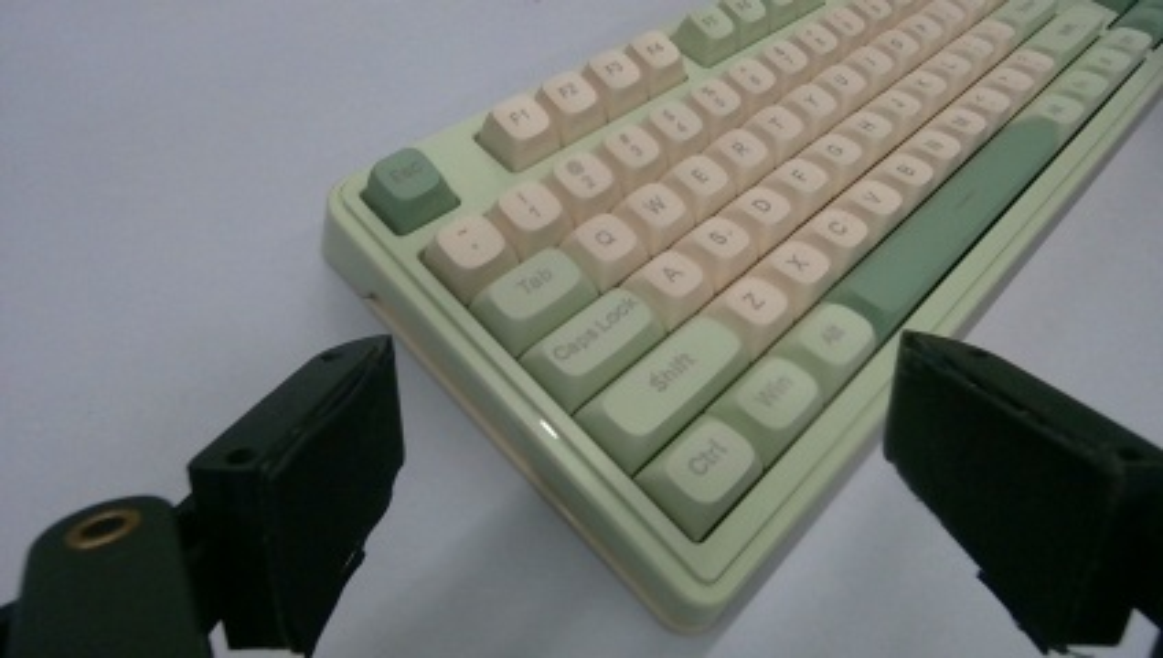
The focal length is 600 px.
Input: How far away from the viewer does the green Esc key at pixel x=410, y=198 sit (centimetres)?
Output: Looks like 15.0 cm.
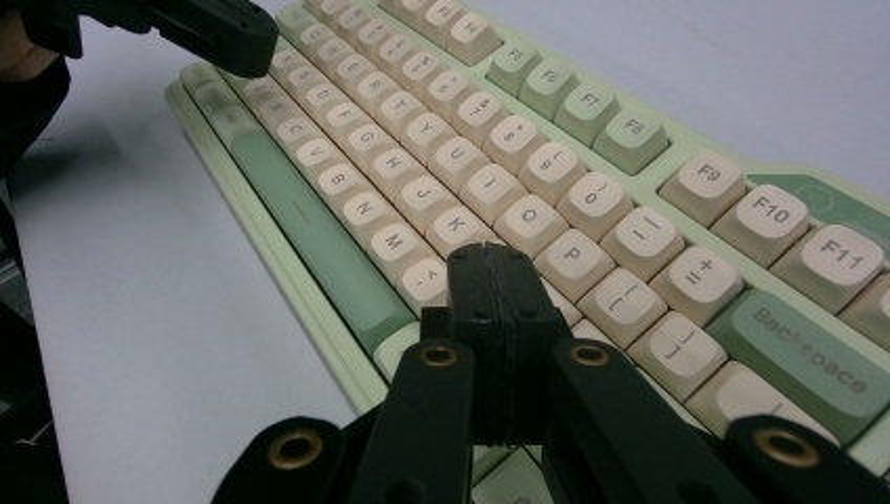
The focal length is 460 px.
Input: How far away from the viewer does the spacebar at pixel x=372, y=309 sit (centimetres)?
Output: Looks like 14.0 cm.
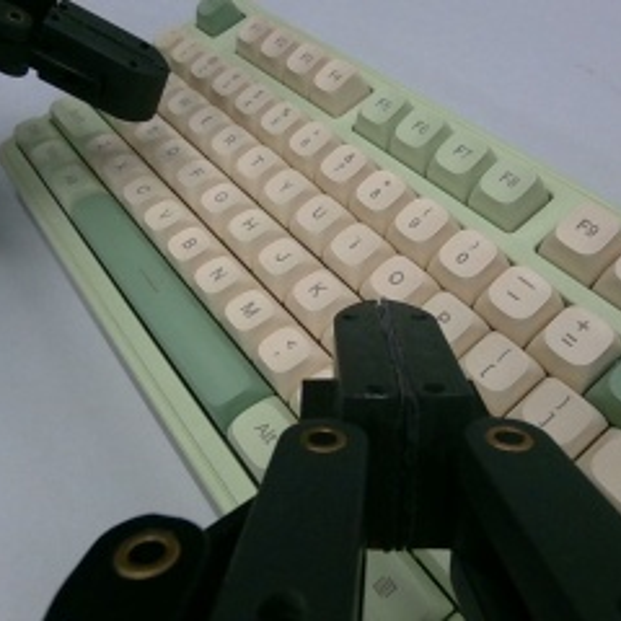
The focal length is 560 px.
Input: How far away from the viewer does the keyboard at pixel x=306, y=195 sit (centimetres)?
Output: Looks like 19.1 cm.
